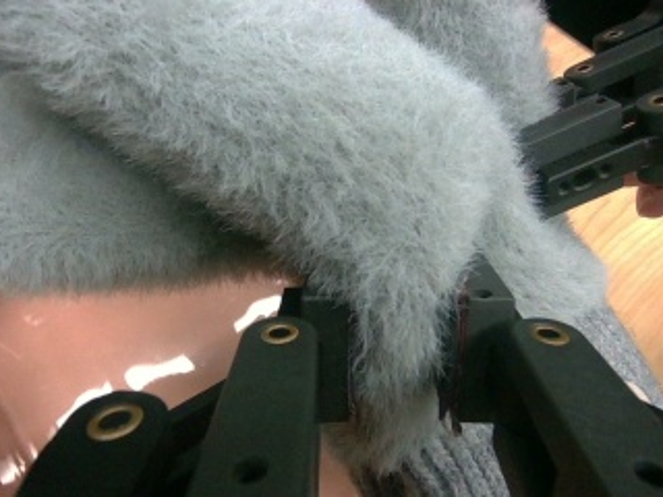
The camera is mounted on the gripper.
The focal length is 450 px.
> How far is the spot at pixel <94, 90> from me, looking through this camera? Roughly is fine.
About 8 cm.
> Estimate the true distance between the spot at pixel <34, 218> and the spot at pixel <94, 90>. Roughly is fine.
About 3 cm.
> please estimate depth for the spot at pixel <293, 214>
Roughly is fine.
About 8 cm.
